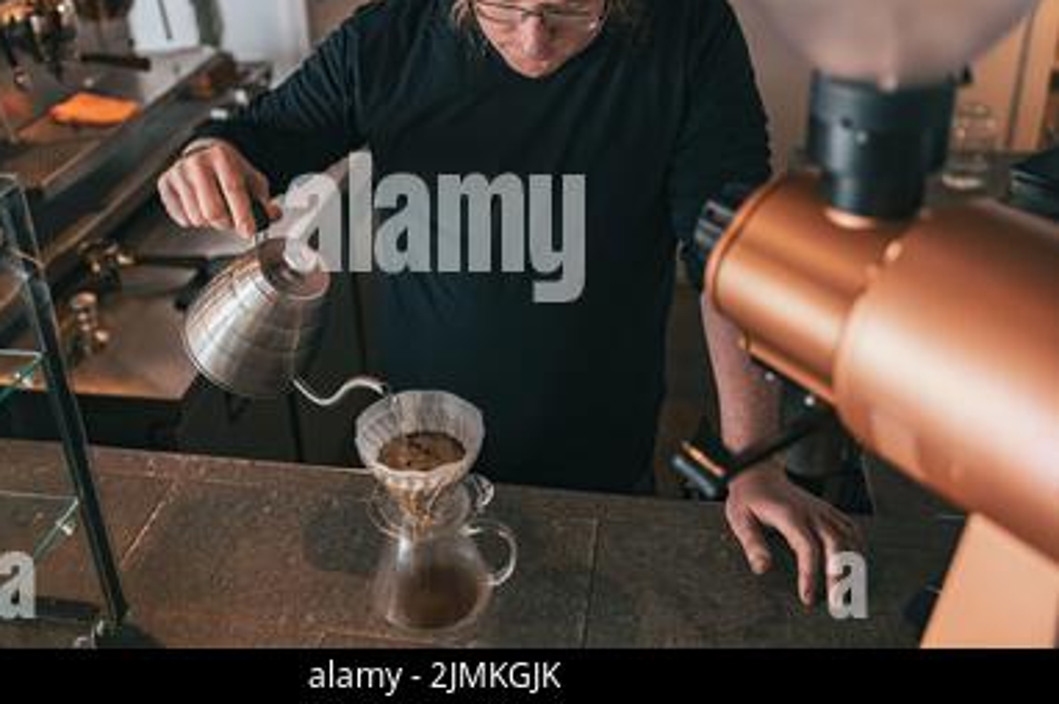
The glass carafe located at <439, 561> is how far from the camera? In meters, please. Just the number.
1.418
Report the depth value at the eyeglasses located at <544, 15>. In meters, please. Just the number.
1.541
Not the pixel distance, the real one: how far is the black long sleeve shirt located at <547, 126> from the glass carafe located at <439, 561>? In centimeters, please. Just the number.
51.1
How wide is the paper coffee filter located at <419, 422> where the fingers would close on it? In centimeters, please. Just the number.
10.5
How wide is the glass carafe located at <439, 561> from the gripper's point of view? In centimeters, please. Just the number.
11.8
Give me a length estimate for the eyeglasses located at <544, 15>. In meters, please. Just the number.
0.120
